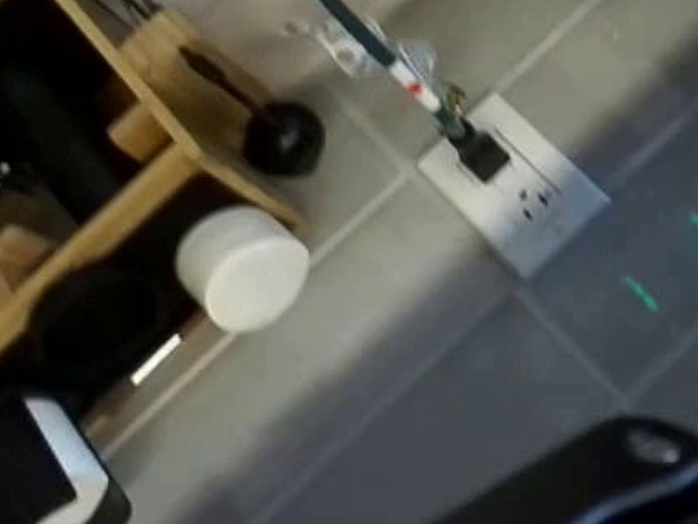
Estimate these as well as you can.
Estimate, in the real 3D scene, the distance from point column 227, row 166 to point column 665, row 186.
roughly 0.255 m
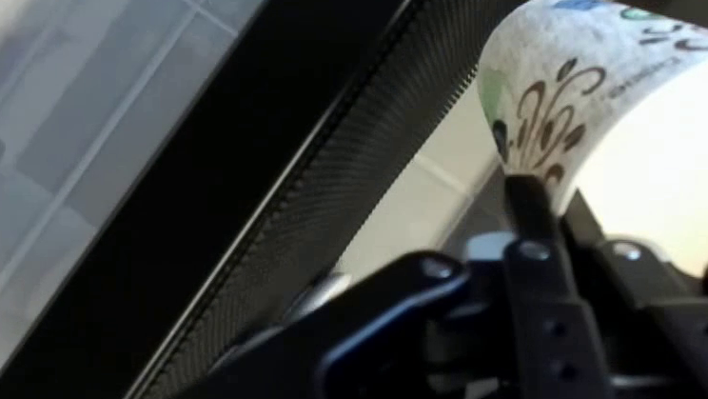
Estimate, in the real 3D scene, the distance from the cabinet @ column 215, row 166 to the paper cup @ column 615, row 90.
roughly 0.164 m
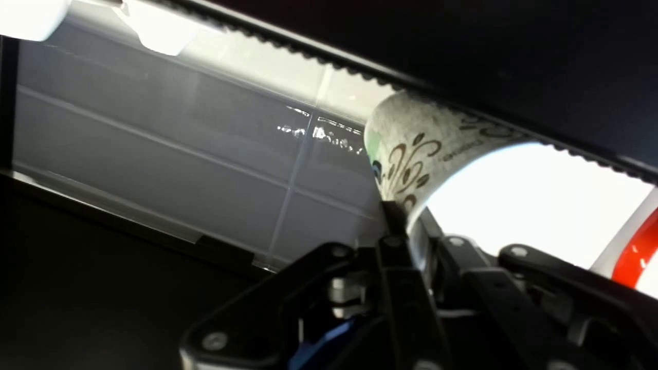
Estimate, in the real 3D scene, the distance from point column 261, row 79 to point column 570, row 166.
roughly 0.323 m
